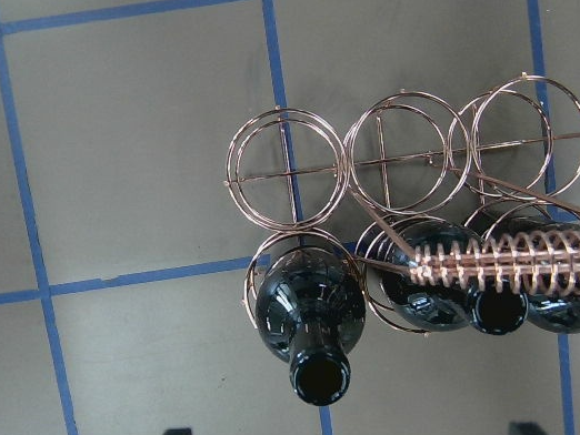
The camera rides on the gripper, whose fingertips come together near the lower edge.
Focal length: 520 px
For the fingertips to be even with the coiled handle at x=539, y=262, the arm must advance 9 mm.
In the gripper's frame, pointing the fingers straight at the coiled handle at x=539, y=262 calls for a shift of 61 mm right and 52 mm up.
